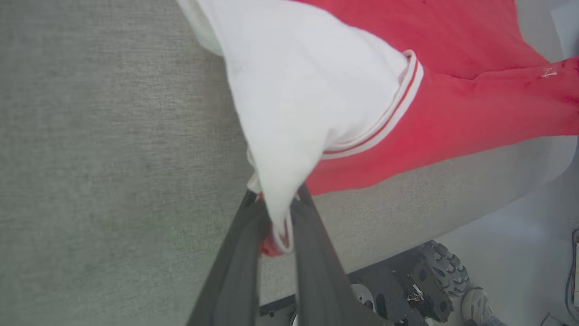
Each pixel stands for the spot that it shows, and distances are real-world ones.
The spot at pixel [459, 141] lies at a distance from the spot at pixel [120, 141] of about 0.283 m.
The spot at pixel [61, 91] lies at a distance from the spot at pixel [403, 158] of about 0.237 m.
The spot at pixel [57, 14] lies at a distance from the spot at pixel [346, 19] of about 0.191 m.
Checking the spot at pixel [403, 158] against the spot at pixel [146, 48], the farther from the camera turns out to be the spot at pixel [403, 158].
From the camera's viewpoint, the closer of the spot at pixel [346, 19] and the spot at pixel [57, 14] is the spot at pixel [57, 14].
